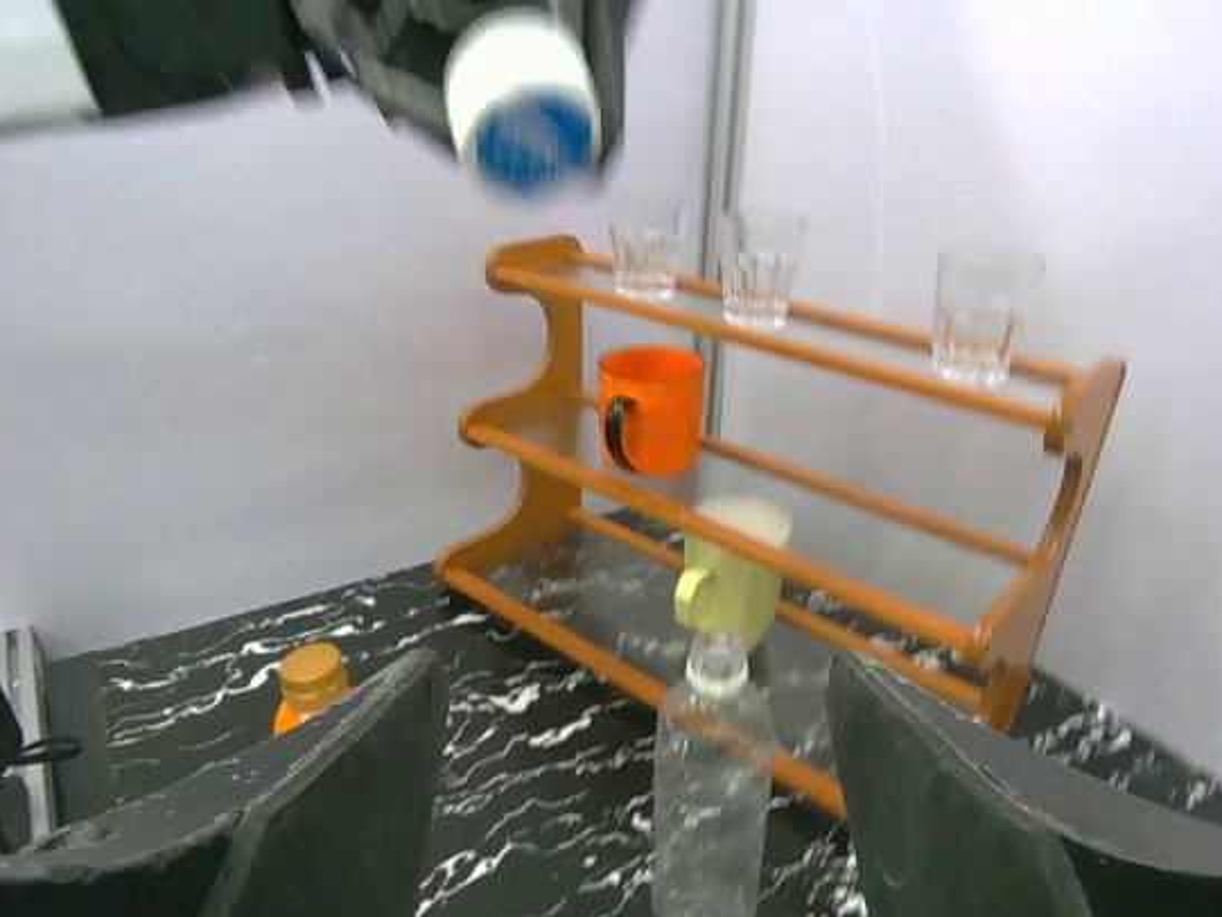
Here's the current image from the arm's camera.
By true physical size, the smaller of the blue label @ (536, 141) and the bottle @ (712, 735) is the blue label.
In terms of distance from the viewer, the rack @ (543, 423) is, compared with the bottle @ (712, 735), farther.
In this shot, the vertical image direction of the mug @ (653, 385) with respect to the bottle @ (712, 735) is up.
